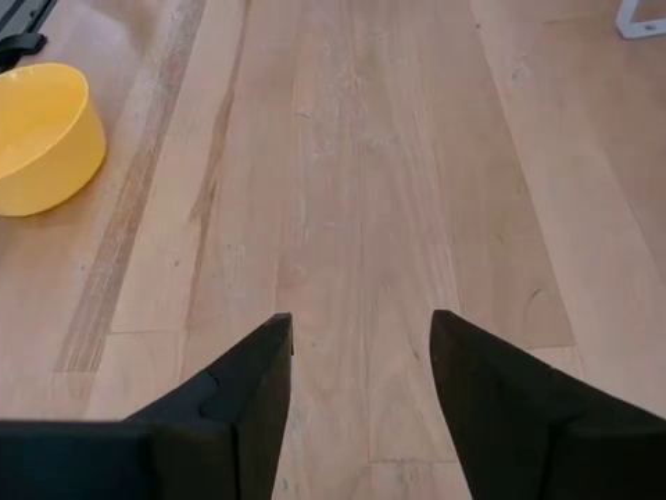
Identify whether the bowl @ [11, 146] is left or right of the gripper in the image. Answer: left
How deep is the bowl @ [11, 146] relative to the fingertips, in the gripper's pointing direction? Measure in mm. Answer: 255
